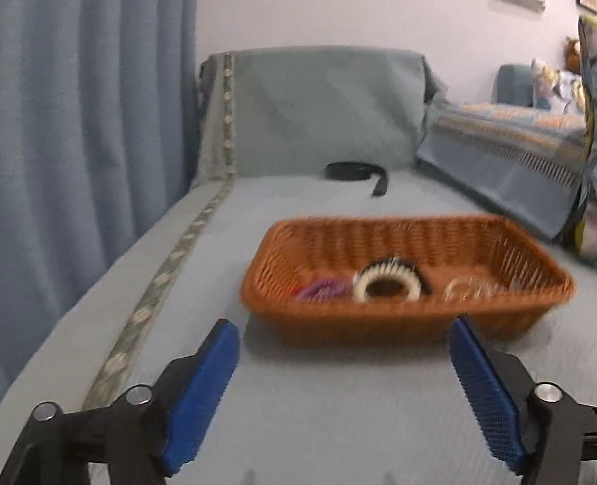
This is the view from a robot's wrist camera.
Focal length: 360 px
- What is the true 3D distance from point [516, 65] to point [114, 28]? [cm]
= 142.4
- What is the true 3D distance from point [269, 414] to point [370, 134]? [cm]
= 104.3
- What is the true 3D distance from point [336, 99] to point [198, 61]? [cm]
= 56.8
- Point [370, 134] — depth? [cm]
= 112.4
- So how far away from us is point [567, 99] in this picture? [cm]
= 97.1
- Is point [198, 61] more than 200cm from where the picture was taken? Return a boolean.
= false
